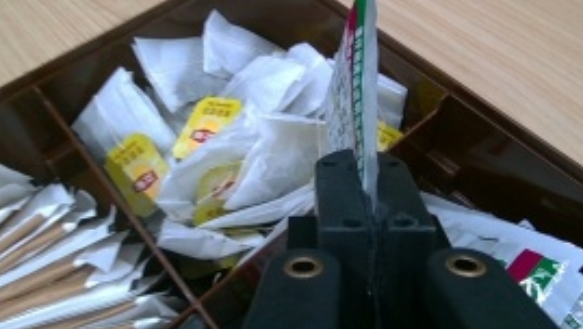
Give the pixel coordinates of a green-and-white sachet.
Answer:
(358, 81)

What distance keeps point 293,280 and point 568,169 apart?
0.447 feet

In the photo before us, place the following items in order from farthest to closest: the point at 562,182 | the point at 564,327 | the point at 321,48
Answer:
the point at 321,48 → the point at 562,182 → the point at 564,327

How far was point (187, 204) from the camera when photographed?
0.186m

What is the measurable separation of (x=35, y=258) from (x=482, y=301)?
176 mm

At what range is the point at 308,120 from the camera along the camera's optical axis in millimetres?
190

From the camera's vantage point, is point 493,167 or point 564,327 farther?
point 493,167

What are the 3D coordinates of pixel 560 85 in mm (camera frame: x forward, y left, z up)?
(260, -154, 45)

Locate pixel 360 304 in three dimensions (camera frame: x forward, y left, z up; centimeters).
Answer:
(8.0, -1.2, -2.4)

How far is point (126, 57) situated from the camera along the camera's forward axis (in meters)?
0.224

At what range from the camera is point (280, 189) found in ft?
0.624

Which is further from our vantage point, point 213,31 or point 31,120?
point 213,31

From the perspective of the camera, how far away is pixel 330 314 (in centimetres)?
6.1

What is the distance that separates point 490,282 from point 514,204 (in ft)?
0.461

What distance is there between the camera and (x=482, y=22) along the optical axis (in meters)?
0.293

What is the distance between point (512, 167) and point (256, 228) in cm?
10.3

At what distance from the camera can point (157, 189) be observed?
206 mm

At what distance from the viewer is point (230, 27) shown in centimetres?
24.6
